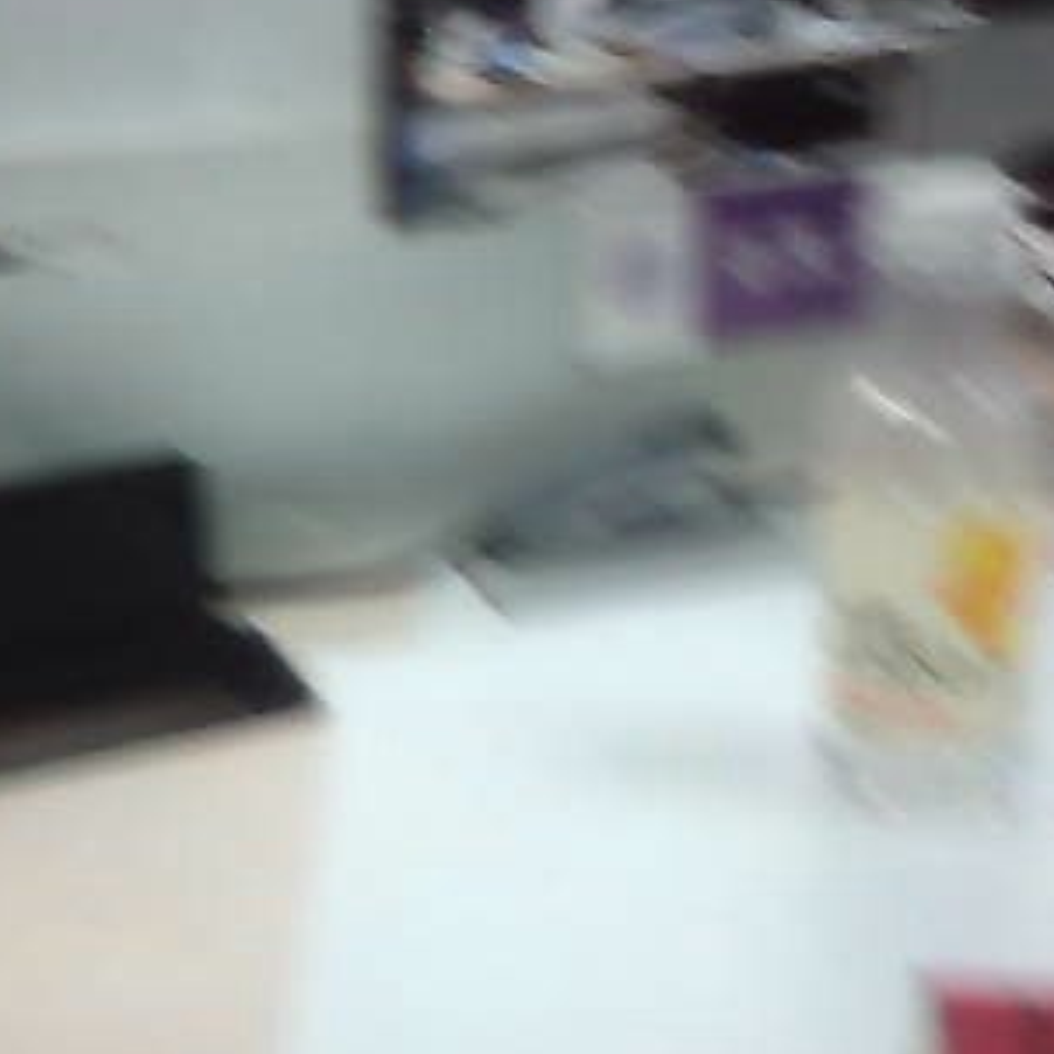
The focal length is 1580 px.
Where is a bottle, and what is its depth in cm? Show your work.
Pixel: (926, 523)
Opposite edges: (926, 180), (926, 807)
Size in pixels = 807 − 180 = 627 px
Physical size ≈ 19.1 cm
Distance = focal length × physical size / size in pixels = 1580 × 19.1 / 627 = 48.1 cm
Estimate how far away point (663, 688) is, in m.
0.61
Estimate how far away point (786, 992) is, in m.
0.43
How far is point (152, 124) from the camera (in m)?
0.82
